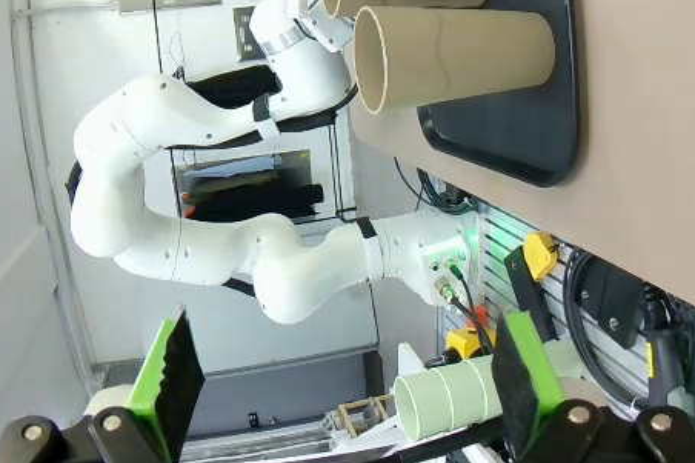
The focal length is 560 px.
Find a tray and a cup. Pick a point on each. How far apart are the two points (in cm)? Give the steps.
Tray: at (520, 134), depth ≈ 52.3 cm
Cup: at (417, 56), depth ≈ 40.3 cm
Gap in the image plane ≈ 13.0 cm
Depth gap = 52.3 − 40.3 = 12.0 cm
Total distance = √(gap in the image plane² + depth gap²) = √(13.0² + 12.0²) = 17.7 cm
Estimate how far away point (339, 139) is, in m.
4.223
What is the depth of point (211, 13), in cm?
409.0
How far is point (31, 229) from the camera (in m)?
3.680
